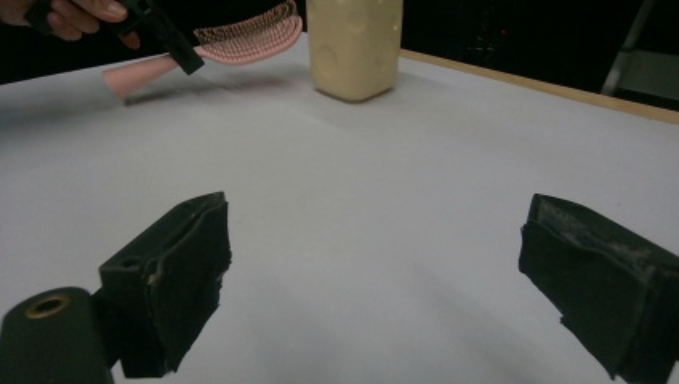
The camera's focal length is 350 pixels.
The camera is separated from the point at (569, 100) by 15 in.
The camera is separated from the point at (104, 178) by 11 in.
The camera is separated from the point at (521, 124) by 13 in.
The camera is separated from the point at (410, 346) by 6 in.
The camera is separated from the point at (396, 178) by 11 in.
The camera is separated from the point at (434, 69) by 18 in.
